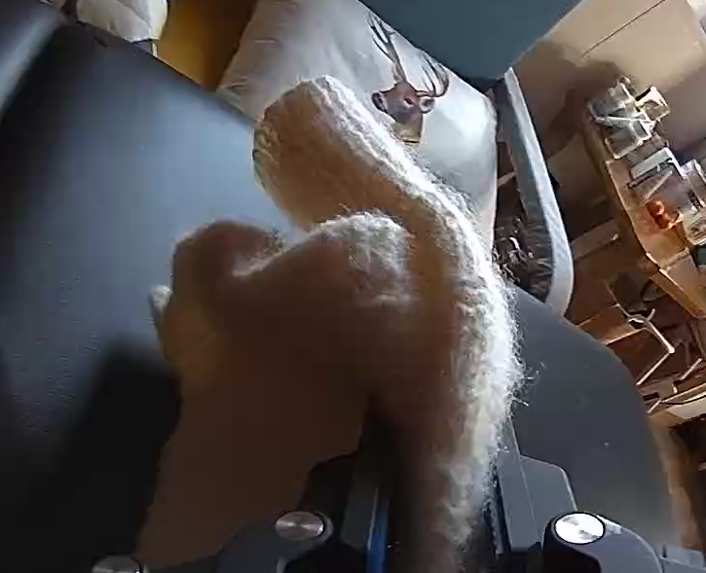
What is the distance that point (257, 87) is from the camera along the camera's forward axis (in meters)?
0.724

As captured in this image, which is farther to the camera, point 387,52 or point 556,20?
point 556,20

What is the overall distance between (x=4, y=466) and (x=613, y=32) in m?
1.501

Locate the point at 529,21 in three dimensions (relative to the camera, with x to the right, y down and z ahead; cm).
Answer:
(31.2, -48.2, 97.6)

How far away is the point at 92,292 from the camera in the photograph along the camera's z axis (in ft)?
1.040

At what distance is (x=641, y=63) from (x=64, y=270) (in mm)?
1510

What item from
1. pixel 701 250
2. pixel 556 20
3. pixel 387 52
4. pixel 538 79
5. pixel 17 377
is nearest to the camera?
pixel 17 377

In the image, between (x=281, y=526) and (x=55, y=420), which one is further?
(x=55, y=420)

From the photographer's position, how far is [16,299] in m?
0.281

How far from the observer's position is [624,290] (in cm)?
143.4

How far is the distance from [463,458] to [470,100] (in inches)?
37.54

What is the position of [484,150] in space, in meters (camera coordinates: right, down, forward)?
(0.216, -0.226, 0.956)

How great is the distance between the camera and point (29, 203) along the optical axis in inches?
12.13

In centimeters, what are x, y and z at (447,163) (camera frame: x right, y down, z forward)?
(14.3, -18.8, 89.4)

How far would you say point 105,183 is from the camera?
353 mm

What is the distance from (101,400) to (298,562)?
252mm

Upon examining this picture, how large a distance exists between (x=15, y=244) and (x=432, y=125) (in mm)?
694

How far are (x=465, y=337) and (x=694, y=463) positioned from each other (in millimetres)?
2882

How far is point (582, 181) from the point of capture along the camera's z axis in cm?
164.0

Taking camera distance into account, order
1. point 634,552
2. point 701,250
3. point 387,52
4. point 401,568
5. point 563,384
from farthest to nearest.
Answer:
point 701,250, point 387,52, point 563,384, point 401,568, point 634,552

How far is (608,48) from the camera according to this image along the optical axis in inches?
52.18

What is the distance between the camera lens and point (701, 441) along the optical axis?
245.2 cm

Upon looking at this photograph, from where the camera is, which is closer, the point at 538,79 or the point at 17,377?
the point at 17,377
